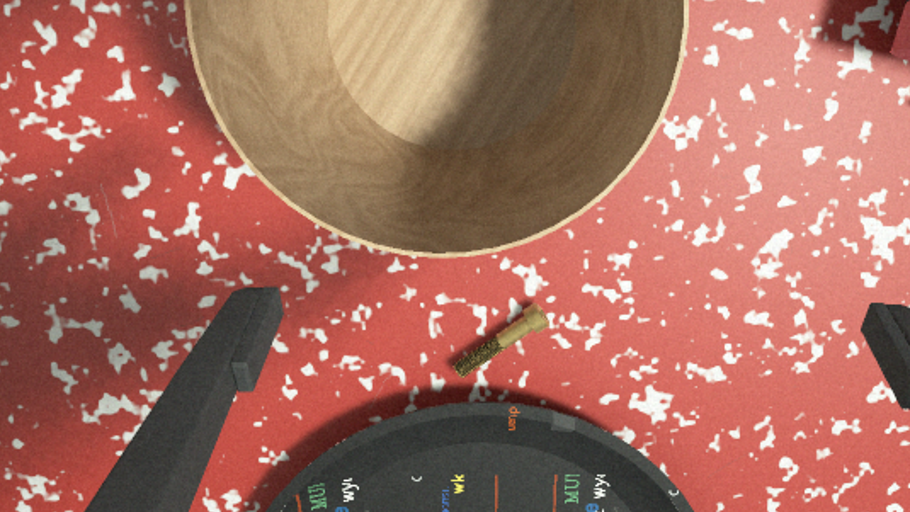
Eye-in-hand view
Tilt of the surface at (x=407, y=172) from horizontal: 78°
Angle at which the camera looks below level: 74°
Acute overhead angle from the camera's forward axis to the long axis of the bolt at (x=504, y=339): 49°
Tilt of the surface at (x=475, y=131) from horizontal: 0°
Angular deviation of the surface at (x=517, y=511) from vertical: 90°
